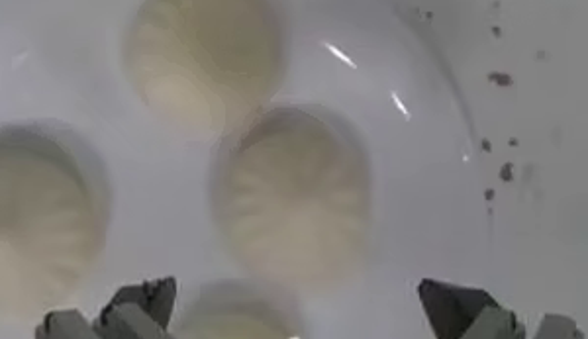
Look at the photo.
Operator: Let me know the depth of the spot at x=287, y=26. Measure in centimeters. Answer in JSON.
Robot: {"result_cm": 35.1}
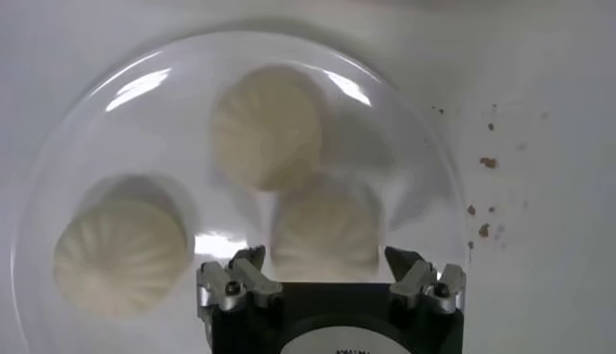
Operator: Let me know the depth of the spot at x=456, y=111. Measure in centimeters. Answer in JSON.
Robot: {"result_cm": 25.7}
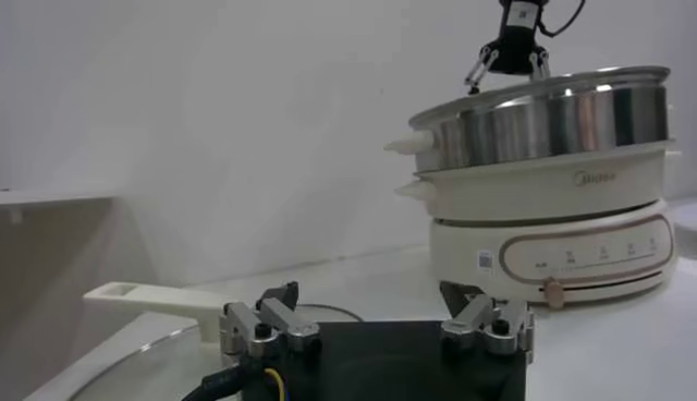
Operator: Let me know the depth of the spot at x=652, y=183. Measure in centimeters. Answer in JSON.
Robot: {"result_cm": 34.7}
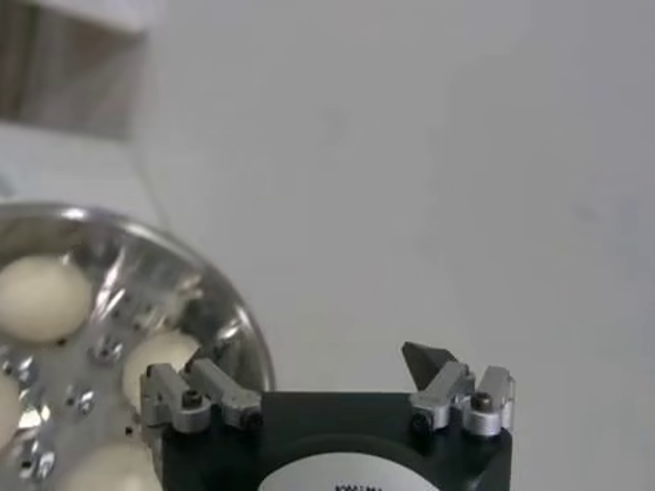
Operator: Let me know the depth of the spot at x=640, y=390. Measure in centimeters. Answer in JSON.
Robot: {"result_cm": 29.4}
